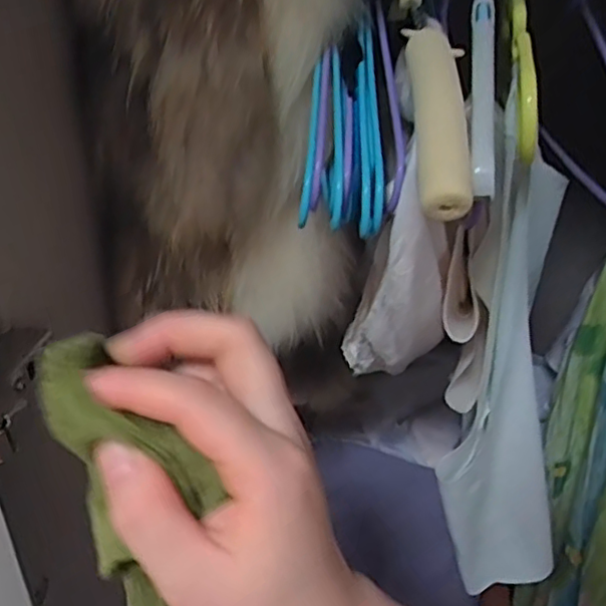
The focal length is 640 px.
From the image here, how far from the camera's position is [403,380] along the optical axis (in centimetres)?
79.7

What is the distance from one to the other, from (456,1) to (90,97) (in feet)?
0.699

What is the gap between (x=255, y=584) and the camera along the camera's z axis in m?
0.207

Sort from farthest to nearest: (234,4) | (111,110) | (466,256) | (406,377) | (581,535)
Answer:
(406,377), (581,535), (466,256), (111,110), (234,4)

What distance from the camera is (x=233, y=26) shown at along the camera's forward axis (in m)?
0.304

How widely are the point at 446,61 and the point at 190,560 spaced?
23.2cm

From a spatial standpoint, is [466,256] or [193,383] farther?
[466,256]

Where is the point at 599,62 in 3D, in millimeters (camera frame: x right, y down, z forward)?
(155, -125, 333)

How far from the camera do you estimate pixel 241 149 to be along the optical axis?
318 mm

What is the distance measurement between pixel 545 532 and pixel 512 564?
29mm

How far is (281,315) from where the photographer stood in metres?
0.394

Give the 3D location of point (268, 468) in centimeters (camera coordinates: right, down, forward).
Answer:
(-1.1, 5.3, 20.4)

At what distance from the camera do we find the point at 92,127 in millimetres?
343

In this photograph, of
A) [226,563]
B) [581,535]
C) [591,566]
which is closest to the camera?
[226,563]

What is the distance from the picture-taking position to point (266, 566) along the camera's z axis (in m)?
0.206

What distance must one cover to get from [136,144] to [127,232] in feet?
0.162

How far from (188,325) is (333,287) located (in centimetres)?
18.3

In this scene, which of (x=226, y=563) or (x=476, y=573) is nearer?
(x=226, y=563)

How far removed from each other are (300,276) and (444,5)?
0.593ft

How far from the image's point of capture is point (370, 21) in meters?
0.365

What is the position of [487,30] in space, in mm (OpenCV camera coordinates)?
(86, -128, 299)

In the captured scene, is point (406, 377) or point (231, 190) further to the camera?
point (406, 377)

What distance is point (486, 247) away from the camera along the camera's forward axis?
14.02 inches
